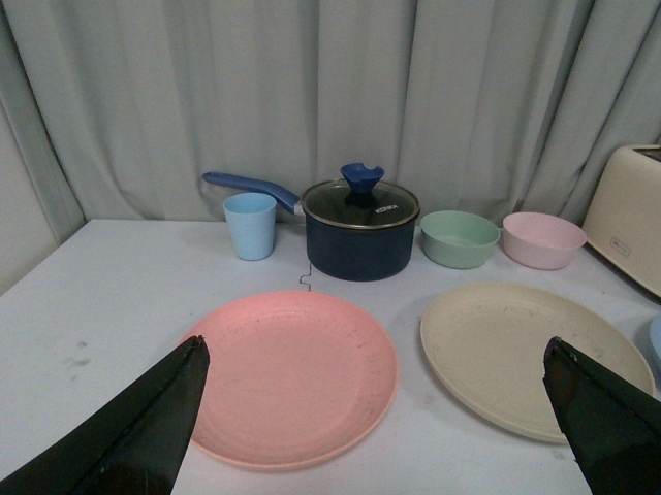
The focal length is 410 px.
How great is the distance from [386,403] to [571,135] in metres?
0.501

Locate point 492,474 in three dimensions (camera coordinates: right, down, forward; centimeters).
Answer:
(13.5, 18.4, 34.0)

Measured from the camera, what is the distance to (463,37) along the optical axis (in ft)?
1.747

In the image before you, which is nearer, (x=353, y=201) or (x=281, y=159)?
(x=353, y=201)

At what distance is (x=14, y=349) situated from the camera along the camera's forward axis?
1.496 feet

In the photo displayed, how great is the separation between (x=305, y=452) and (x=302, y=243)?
36.6 cm

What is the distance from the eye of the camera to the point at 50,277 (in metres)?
0.572

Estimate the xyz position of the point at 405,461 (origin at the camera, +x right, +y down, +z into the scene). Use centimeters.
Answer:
(6.4, 17.8, 35.1)

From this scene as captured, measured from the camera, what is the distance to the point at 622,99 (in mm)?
585

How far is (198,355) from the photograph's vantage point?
0.095 metres

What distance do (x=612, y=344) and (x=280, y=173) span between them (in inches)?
19.41

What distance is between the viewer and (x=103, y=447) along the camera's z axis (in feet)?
0.212

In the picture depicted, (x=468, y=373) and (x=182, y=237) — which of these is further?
(x=182, y=237)

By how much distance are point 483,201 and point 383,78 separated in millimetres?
270

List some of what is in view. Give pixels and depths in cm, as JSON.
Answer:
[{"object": "beige plate", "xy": [527, 355], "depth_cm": 44.9}, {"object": "pink plate", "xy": [289, 374], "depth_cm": 42.4}]

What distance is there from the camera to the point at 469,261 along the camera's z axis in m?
0.596

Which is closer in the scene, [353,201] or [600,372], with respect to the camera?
[600,372]

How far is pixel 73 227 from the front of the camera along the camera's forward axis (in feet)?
2.237
